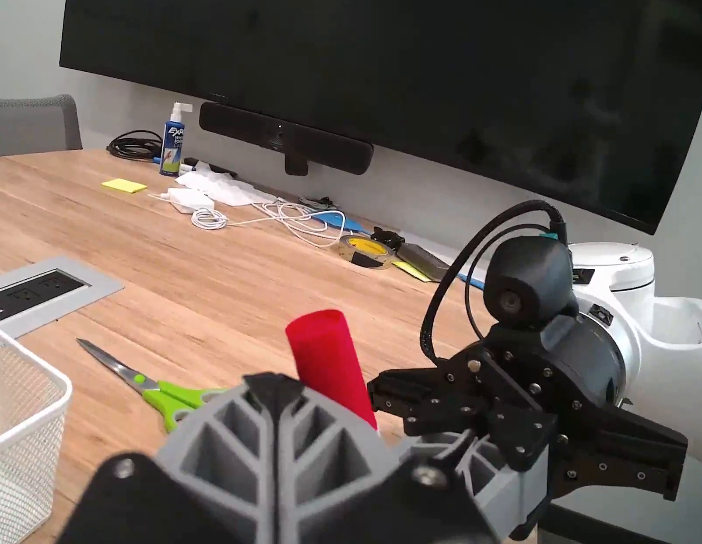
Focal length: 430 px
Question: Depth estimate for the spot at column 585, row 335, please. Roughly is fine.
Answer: 218 millimetres

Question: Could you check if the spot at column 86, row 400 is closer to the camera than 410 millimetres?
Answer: Yep

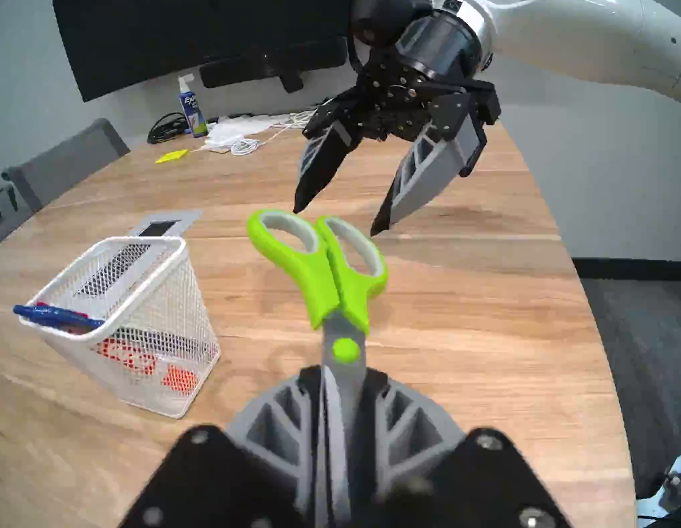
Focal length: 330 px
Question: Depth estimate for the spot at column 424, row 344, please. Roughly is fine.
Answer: 255 millimetres

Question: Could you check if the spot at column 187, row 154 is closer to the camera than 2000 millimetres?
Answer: Yep

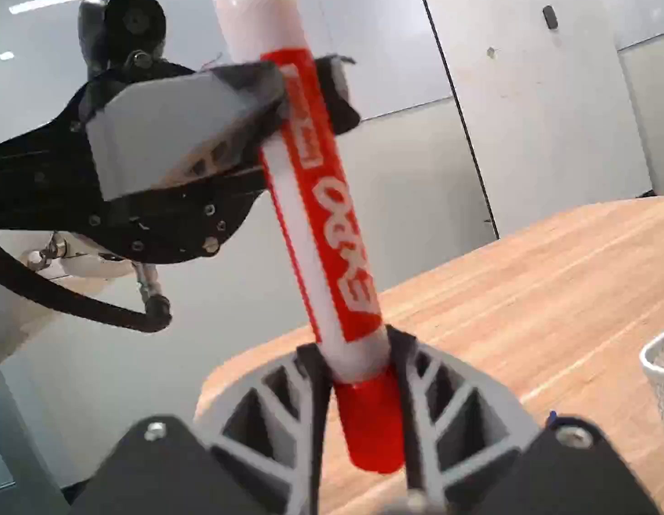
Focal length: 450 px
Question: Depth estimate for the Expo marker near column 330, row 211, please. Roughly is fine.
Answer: 95 millimetres

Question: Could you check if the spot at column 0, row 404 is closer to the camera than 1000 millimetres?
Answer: Nope

